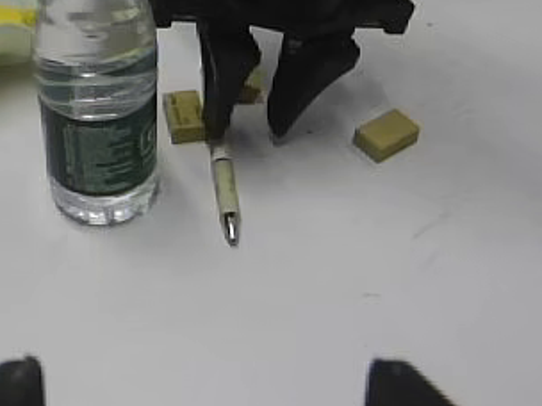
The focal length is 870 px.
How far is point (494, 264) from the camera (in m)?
0.445
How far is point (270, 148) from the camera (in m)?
0.497
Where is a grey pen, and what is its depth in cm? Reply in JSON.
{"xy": [220, 155], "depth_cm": 49.1}
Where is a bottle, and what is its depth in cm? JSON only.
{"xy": [97, 45], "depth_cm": 37.3}
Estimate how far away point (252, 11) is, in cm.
42.1
